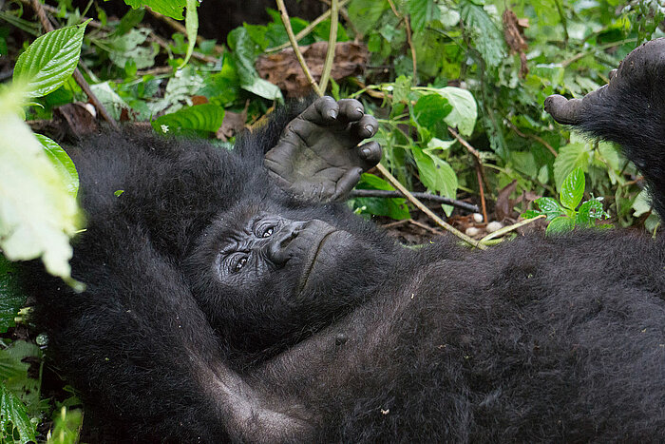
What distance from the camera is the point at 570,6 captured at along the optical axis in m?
4.71

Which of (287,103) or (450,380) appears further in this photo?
(287,103)

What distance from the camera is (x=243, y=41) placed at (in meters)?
3.67

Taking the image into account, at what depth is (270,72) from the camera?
3.71 meters

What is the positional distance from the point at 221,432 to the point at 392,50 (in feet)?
9.24

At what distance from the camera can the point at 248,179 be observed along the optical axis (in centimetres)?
251

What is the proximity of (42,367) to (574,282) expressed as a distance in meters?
1.82

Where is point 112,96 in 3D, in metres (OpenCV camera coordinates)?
(-1.11, -0.63, 3.22)

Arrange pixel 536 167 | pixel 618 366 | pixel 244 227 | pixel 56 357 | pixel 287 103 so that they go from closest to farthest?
1. pixel 618 366
2. pixel 56 357
3. pixel 244 227
4. pixel 287 103
5. pixel 536 167

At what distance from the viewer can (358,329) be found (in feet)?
6.85

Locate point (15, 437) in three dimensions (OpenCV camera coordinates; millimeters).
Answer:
(-935, 637, 1887)

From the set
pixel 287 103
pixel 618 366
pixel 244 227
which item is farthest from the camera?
pixel 287 103

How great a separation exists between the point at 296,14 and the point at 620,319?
3609 mm

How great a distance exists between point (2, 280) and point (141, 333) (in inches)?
21.5

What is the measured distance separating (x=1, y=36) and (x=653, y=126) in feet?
10.5

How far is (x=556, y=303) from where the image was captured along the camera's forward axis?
184cm

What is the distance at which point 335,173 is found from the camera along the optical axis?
106 inches

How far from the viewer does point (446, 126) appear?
11.3ft

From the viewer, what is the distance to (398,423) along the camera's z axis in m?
1.70

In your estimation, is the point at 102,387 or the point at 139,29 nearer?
the point at 102,387

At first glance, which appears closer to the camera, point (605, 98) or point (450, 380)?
point (450, 380)

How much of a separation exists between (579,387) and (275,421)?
32.5 inches

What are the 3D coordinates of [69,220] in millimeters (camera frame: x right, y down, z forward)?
(-261, -2, 635)
